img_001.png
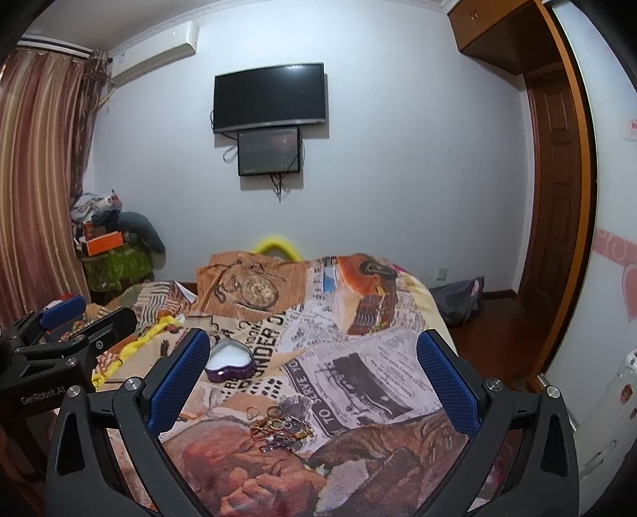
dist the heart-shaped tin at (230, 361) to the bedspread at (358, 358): 0.24 metres
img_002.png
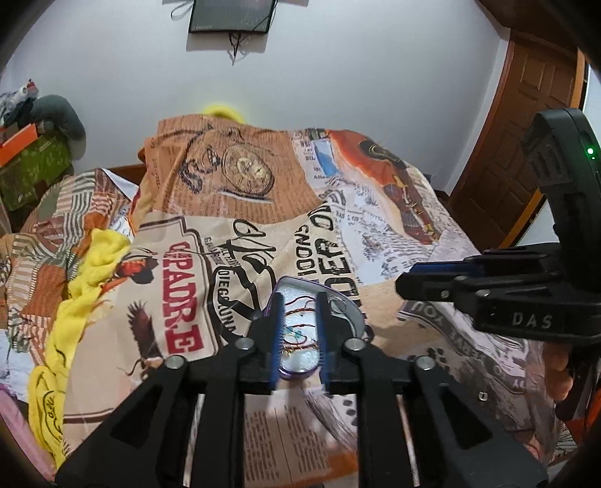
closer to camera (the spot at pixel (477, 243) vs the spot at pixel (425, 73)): The spot at pixel (425, 73)
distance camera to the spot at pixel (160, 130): 0.45 metres
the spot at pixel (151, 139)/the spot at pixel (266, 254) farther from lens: The spot at pixel (151, 139)
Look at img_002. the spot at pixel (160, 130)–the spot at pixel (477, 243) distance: 2.21 metres
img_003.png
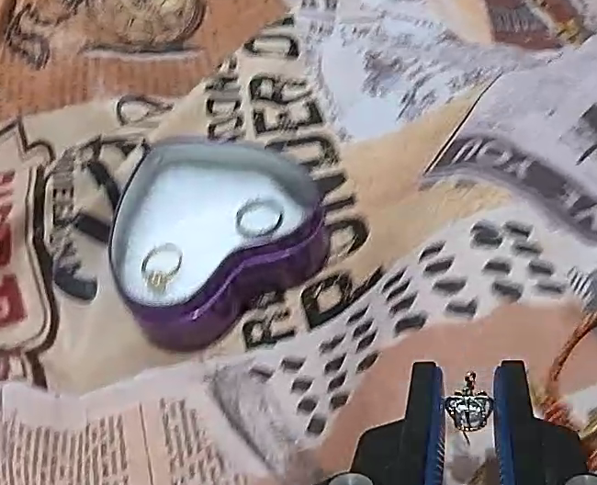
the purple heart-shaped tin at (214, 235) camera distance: 0.25 metres
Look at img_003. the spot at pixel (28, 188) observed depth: 0.30 metres
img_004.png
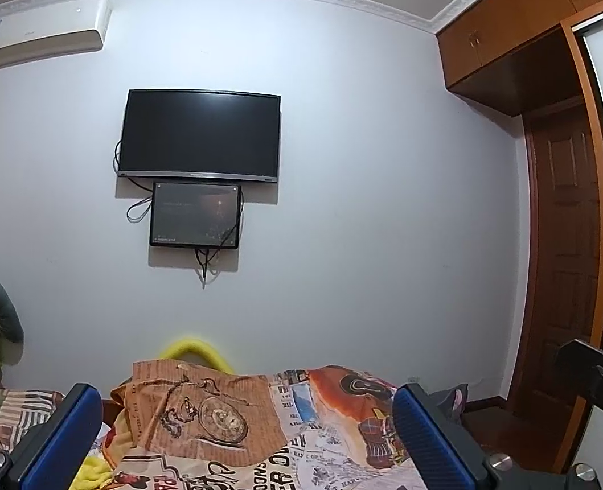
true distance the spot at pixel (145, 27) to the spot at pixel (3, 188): 1.13 metres
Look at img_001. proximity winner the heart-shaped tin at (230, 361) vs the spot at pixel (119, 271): The heart-shaped tin at (230, 361)
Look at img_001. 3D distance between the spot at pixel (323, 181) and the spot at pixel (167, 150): 1.16 metres
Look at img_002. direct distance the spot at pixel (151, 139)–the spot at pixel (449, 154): 2.14 metres
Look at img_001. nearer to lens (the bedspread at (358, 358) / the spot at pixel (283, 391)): The spot at pixel (283, 391)
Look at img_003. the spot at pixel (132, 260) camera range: 0.25 metres
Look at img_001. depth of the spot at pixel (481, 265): 1.62 metres
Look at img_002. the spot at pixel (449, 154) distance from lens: 1.64 metres
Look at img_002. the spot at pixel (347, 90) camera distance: 1.13 metres
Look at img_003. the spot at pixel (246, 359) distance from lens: 0.23 metres
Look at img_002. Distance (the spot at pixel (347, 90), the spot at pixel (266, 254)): 1.27 metres
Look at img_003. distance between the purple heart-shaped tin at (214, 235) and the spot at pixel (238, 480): 0.11 metres
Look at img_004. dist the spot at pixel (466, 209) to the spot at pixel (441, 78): 0.84 metres
